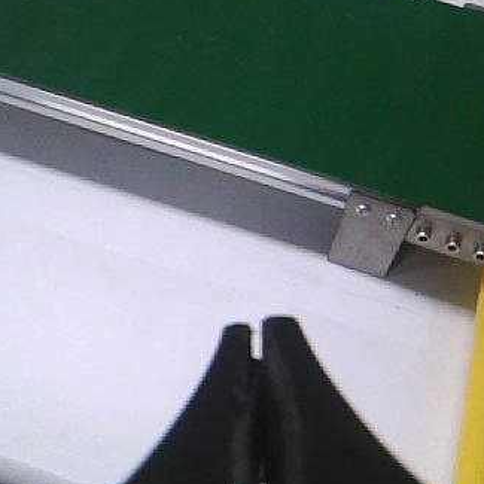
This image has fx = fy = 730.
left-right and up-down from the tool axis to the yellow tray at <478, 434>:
10 centimeters right / 16 centimeters down
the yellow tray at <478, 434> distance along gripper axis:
18 centimeters
